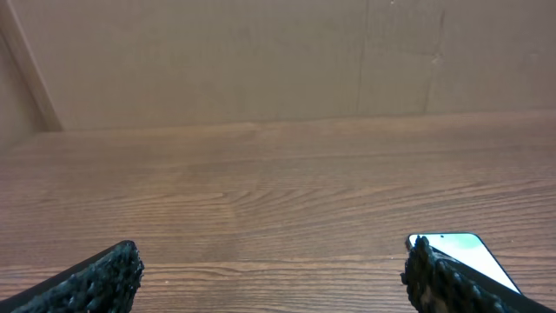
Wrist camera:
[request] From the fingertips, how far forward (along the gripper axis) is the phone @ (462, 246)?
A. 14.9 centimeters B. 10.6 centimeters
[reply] A. 14.9 centimeters
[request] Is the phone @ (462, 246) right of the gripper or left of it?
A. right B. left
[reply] A. right
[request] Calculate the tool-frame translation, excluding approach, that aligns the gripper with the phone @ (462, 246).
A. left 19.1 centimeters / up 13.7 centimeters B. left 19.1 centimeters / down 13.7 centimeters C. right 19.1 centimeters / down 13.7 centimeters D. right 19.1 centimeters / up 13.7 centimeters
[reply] C. right 19.1 centimeters / down 13.7 centimeters
